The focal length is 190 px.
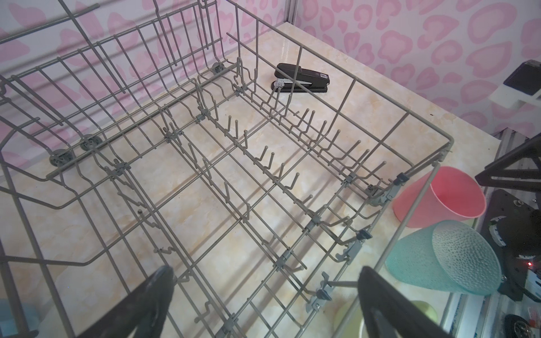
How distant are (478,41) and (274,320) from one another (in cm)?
72.1

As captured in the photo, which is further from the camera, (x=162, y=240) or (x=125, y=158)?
(x=125, y=158)

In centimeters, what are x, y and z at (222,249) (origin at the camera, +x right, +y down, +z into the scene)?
(-6.9, 12.8, 32.2)

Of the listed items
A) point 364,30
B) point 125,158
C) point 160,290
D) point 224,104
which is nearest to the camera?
point 160,290

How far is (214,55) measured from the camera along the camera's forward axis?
21.12 inches

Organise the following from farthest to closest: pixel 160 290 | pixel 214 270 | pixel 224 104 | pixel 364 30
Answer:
pixel 364 30 → pixel 224 104 → pixel 214 270 → pixel 160 290

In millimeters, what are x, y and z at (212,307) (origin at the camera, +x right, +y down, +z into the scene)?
(-76, 195, 285)

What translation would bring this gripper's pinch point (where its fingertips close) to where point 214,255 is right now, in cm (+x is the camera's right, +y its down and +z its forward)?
(-8.1, 8.5, 22.3)

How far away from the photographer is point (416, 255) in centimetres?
25.6

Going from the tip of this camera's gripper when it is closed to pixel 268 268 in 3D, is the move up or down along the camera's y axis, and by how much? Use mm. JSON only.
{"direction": "down", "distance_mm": 103}

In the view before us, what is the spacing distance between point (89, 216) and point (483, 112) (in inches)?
37.38

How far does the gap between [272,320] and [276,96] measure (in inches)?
16.56

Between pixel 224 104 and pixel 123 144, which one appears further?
pixel 224 104

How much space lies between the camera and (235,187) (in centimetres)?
37.1

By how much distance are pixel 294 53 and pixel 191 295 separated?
64.0 centimetres

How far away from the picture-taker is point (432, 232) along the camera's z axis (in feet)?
0.791

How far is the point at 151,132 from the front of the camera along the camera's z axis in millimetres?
418

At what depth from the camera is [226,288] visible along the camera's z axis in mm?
297

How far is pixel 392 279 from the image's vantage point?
0.316 m

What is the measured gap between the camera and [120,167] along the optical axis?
35.3 cm

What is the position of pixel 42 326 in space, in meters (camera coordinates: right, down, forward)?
(-0.312, 0.209, 0.266)

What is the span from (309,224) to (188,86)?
0.433 m

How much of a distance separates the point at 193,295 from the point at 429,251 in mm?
331

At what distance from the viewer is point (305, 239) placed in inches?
13.13

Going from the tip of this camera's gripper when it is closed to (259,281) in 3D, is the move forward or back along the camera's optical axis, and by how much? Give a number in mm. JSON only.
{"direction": "forward", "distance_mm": 209}

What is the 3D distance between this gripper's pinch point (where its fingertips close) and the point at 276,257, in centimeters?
22.3

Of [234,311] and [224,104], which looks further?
[224,104]
